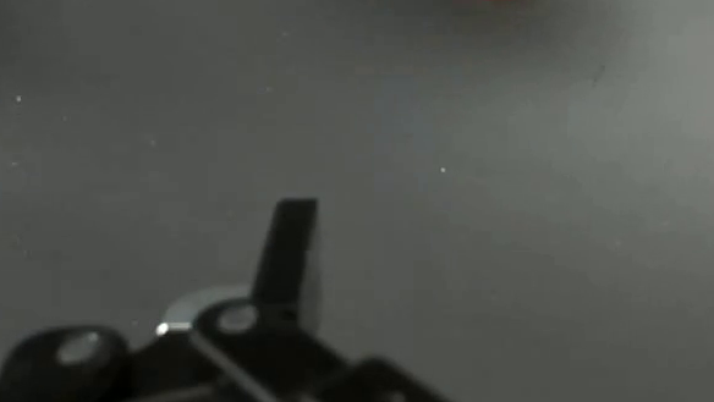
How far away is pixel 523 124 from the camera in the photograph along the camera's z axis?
264 mm

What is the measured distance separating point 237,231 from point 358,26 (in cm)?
7.5

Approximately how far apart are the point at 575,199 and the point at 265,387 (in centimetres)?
18.8

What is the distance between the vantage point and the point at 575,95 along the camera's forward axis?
26.0cm

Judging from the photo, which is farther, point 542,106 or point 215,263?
point 215,263

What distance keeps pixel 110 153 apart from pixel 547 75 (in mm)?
131

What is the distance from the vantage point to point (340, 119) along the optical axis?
26.4 cm

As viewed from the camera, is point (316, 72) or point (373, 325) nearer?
point (316, 72)

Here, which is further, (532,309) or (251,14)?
(532,309)

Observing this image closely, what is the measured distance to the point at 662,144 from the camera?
26.6 cm

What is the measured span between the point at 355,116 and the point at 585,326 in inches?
4.03

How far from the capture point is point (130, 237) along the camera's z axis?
0.281 m

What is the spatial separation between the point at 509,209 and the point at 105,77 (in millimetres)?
126

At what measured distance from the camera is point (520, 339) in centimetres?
29.3

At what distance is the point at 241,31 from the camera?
25.5 cm

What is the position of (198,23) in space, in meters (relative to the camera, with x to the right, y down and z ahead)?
(-0.045, -0.051, 0.254)

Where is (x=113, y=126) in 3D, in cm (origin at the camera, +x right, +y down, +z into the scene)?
(-7.2, -2.2, 26.7)

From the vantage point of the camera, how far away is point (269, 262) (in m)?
0.133

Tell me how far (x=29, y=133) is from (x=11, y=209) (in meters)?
0.026

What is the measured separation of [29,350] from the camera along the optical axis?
0.362 feet

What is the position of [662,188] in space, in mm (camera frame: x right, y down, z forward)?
(93, -4, 271)
